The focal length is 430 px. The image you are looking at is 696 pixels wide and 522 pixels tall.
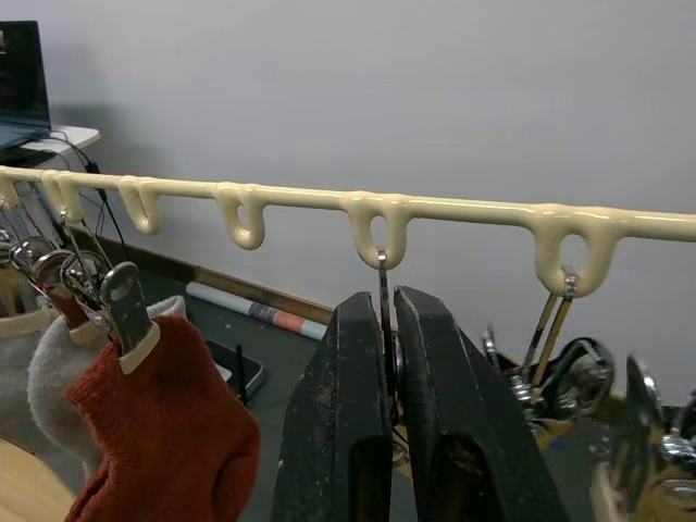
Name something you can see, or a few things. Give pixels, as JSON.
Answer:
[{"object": "clip", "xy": [383, 315]}]

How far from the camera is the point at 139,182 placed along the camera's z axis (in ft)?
0.44

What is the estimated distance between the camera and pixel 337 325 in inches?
3.17

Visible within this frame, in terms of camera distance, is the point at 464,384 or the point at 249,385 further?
the point at 249,385

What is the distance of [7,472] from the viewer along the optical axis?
315mm

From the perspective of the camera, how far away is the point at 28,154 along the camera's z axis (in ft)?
2.94

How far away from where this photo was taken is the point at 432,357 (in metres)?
0.07

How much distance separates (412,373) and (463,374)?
1.0 cm

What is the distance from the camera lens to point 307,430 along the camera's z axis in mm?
61

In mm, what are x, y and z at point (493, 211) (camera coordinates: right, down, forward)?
(34, -10, 100)

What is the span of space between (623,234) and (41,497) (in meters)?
0.39

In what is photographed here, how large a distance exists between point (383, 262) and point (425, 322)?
3.1cm

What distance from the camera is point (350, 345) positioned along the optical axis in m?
0.07

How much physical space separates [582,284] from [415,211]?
41mm

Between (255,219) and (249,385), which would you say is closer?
(255,219)

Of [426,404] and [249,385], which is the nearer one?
[426,404]

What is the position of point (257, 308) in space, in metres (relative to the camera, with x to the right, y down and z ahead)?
(-0.252, 0.146, 1.182)

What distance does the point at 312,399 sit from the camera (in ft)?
0.22
